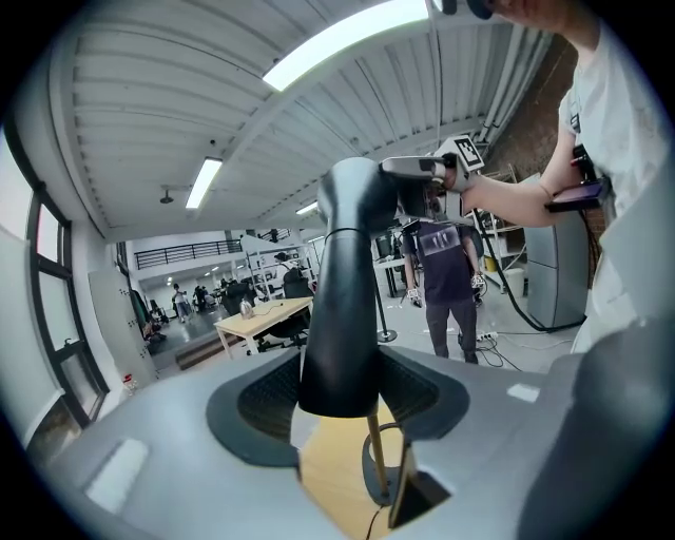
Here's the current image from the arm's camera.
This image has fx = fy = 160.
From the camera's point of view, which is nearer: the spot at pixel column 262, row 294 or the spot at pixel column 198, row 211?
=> spot at pixel column 198, row 211
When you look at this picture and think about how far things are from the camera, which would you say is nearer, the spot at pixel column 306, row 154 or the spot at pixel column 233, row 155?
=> spot at pixel column 233, row 155
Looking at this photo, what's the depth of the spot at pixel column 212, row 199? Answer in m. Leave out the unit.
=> 2.43
